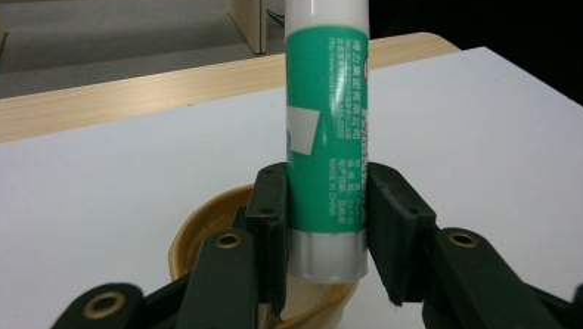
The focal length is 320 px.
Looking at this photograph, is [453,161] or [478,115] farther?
[478,115]

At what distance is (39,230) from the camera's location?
20.9 cm

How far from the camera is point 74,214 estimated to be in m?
0.219

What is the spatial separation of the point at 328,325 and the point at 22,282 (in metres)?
0.182

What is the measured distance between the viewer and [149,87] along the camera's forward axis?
35.6 centimetres

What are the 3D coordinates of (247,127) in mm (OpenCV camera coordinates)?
(-40, -33, 291)

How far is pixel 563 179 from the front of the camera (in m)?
0.272

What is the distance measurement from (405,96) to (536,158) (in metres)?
0.135

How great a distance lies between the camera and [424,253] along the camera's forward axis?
0.069 meters

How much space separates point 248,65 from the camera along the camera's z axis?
15.73 inches

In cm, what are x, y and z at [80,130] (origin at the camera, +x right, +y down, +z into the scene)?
(-17.9, -2.9, 27.4)

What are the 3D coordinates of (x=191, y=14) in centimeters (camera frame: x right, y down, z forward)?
(-61.2, -91.9, 197.0)

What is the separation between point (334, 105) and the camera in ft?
0.268

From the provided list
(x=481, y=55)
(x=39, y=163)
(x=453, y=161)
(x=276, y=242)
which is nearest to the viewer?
(x=276, y=242)

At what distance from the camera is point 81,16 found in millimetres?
1853

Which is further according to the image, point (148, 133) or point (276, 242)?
point (148, 133)

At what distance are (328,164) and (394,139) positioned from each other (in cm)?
23.0

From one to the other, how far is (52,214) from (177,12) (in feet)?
6.776

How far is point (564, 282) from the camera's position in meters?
0.207

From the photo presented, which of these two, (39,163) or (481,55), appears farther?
(481,55)

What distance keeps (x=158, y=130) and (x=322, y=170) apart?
236 mm

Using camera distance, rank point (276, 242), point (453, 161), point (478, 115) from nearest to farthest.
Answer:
point (276, 242) < point (453, 161) < point (478, 115)

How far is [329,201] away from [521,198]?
248mm
